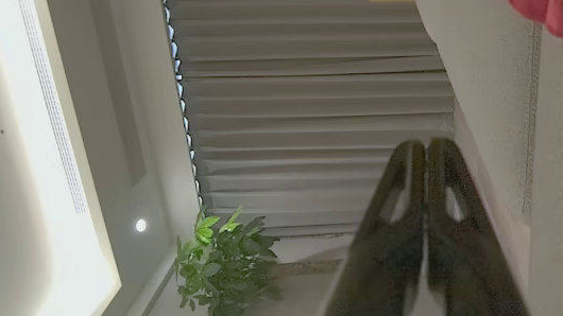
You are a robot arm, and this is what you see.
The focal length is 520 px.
- Say the depth of the point at (2, 277). No need to be exact.
- about 9 feet
- What is the direct line distance between the point at (2, 277) and the point at (161, 17)? No need to be exact.
- about 6 feet
- Along the viewing direction, how far away is the point at (15, 237)? No need to be exact.
- about 9 feet
- Find the real distance, not the image one, between the point at (242, 81) and the point at (163, 75). No need to be exact.
- about 2 feet
- Estimate depth: the point at (84, 66). No need to be exact.
- about 12 feet
